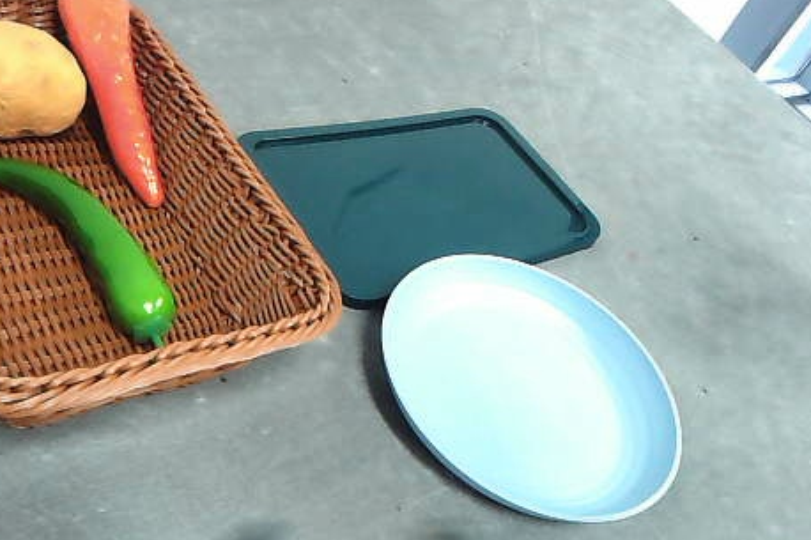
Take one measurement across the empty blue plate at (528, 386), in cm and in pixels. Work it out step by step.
True size ≈ 19.9 cm
Edges: (394, 292), (666, 489)
Size in the image = √((666 - 394)² + (489 - 292)²) = 336 px
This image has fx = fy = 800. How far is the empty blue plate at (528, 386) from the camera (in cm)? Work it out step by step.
Depth = focal length × true size / size in the image = 800 × 19.9 / 336 = 47.4 cm
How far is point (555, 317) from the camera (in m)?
0.561
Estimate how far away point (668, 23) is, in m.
0.984
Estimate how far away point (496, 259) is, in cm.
54.2
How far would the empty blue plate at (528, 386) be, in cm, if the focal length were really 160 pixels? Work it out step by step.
Depth = focal length × true size / size in the image = 160 × 19.9 / 336 = 9.5 cm
